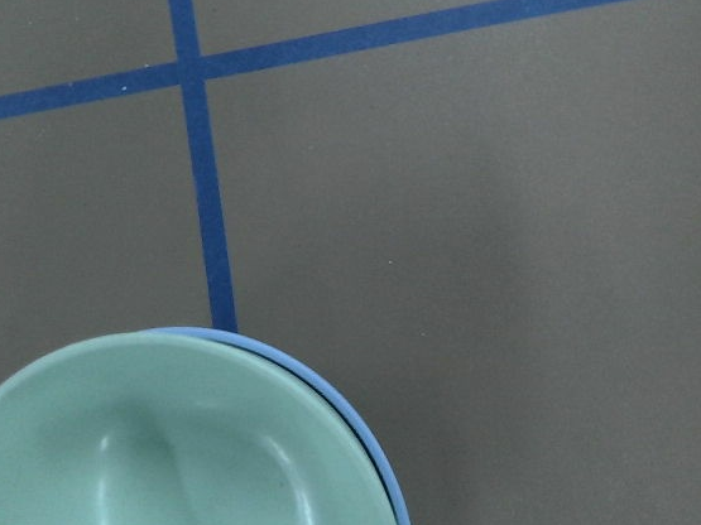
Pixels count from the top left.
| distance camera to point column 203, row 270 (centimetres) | 23 |
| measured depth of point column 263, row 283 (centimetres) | 23 |
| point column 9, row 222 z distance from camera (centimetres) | 24 |
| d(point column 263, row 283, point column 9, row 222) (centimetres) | 11 |
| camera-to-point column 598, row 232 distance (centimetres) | 22 |
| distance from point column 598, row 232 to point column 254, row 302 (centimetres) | 13 |
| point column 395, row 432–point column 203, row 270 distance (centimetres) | 10 |
